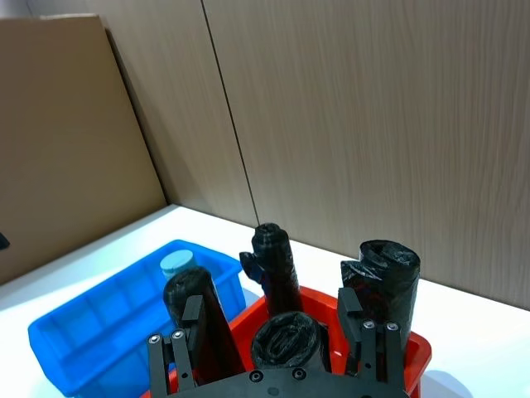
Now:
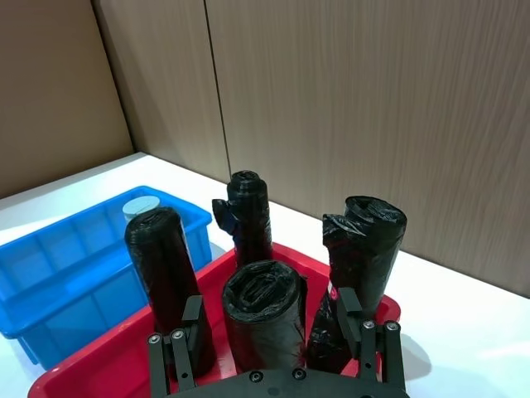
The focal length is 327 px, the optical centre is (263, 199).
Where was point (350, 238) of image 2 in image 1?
[368, 283]
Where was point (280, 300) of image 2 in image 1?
[303, 351]
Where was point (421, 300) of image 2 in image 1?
[459, 333]
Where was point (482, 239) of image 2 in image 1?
[513, 265]
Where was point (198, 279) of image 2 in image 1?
[231, 329]
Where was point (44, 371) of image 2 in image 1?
out of view
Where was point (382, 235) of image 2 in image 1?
[397, 278]
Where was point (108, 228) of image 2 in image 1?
[148, 282]
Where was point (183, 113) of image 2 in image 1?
[208, 166]
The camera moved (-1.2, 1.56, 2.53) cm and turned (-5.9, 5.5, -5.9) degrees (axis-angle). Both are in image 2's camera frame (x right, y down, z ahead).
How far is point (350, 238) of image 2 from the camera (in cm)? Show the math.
Match in image 1: (368, 283)
Lens distortion: small
With the camera's turn undone = (368, 283) rotated by (5.9, -5.5, 5.9) degrees = (325, 255)
Disparity in x = 325 - 350 = -25 px
Pixels from centre = 325 - 263 = 62 px
Depth = (focal length · move right - pixels from centre · move ahead) / disparity = (327 · (-1.2) - 62 · 2.53) / (-25) = (-392.4 - 156.86) / (-25) = -549.26 / (-25) = 22.0 cm
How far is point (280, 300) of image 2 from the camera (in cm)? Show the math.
Match in image 1: (303, 351)
Lens distortion: small
With the camera's turn undone = (303, 351) rotated by (5.9, -5.5, 5.9) degrees = (257, 313)
Disparity in x = 257 - 280 = -23 px
Pixels from centre = 257 - 263 = -6 px
Depth = (focal length · move right - pixels from centre · move ahead) / disparity = (327 · (-1.2) - (-6) · 2.53) / (-23) = (-392.4 - (-15.18)) / (-23) = -377.22 / (-23) = 16.4 cm
